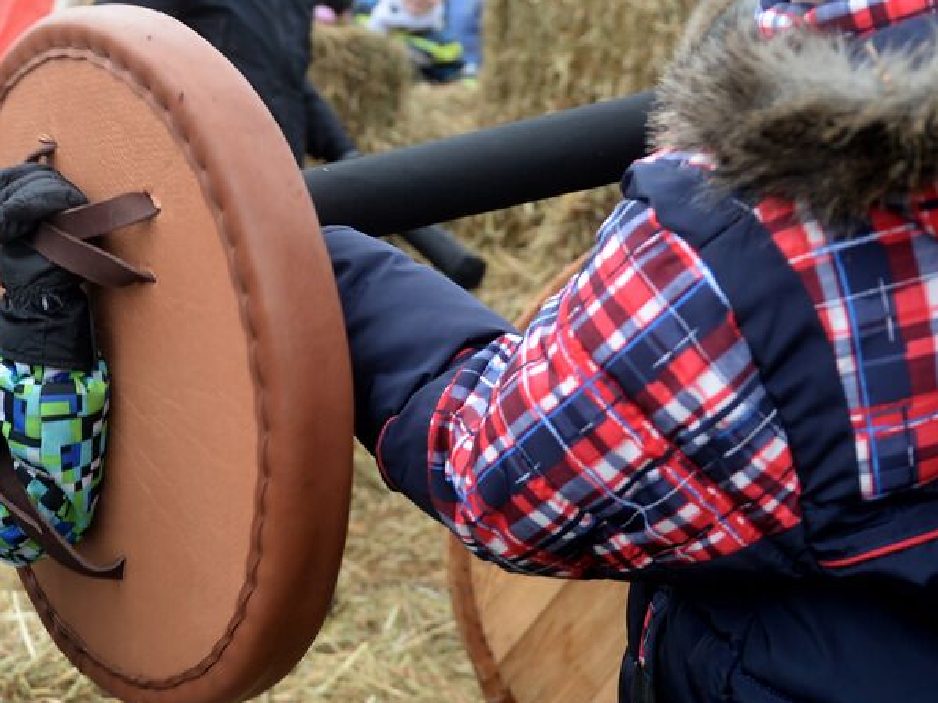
60 centimetres — is the round leather shield at [183, 357] closer than that to the camera? no
Is the point at [841, 673] farther from the camera than the point at [33, 414]? no
Which is the far one, the point at [38, 310] or the point at [642, 505]? That's the point at [38, 310].
What distance is there between the point at [38, 310] and the point at [841, 673]? It comes to 56.6 centimetres.
Taking depth into account, what's the distance between the round leather shield at [183, 357] and the point at [33, 414]? Somewhere around 13.0 centimetres.
